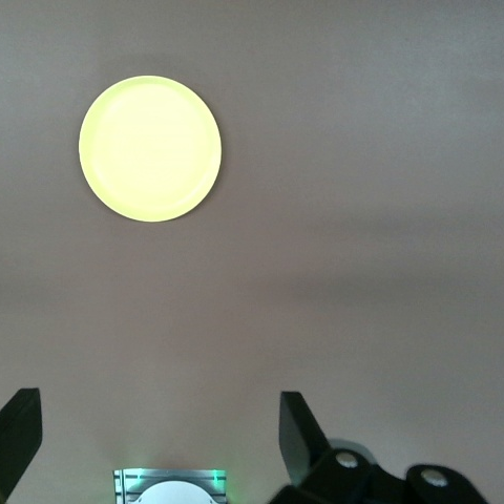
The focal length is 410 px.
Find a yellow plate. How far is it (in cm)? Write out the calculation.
Location: (150, 144)
Edges: (150, 76), (150, 221)
Span in the image = 221 - 76 = 145 px
Physical span ≈ 18.6 cm
Distance from the camera = focal length * physical span / span in the image = 410 * 18.6 / 145 = 52.6 cm
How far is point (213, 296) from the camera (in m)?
0.602
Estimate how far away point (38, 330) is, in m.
0.622
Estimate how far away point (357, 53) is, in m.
0.507
